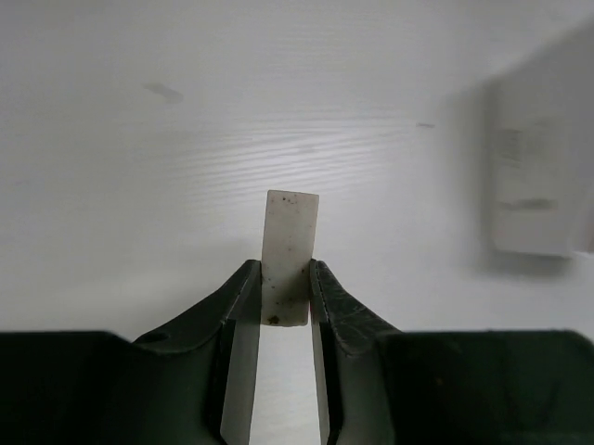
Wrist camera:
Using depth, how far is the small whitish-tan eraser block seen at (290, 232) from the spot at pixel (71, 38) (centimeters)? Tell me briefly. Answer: Close to 19.1cm.
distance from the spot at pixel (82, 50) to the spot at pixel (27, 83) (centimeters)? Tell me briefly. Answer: roughly 3.7cm
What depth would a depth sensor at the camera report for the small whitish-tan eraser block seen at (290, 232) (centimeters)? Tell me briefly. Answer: Roughly 14.3cm.
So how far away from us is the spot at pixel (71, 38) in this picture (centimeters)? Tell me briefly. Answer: Somewhere near 21.6cm.
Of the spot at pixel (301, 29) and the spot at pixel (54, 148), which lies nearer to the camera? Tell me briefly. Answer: Should be the spot at pixel (54, 148).
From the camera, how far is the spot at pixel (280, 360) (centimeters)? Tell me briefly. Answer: Close to 24.1cm.
